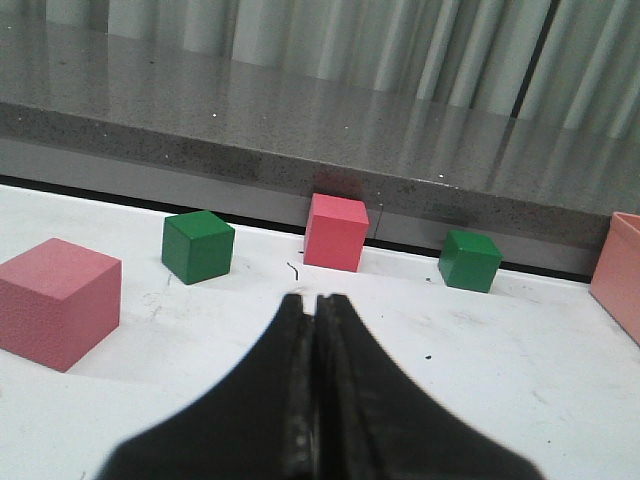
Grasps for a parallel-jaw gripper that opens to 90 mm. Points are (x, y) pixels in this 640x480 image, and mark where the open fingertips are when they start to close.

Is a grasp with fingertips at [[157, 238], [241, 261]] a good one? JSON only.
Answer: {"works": true}

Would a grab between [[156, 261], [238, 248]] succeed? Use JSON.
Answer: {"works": true}

